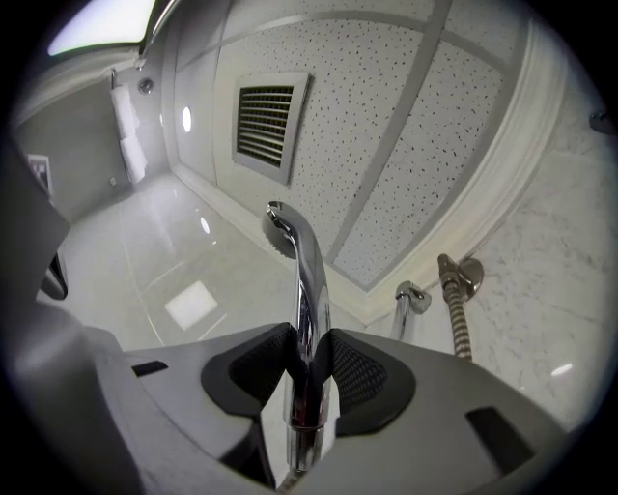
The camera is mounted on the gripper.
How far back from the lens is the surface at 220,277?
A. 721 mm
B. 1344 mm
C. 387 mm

C

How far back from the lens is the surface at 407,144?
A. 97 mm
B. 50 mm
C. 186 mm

C

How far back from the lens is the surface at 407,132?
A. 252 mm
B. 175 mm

B

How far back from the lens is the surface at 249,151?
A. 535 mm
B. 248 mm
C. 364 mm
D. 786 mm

C

